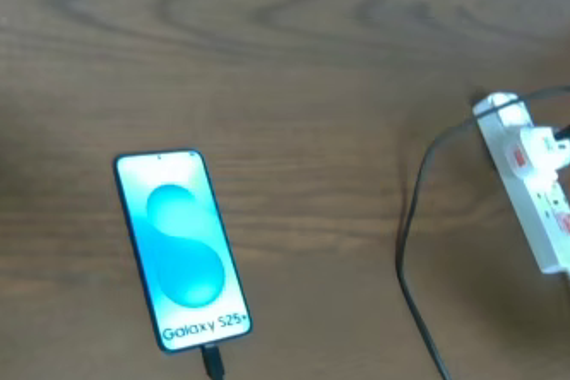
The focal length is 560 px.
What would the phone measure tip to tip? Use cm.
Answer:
15.6 centimetres
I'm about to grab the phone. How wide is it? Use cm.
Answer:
7.4 centimetres
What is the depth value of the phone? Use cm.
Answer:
41.6 centimetres
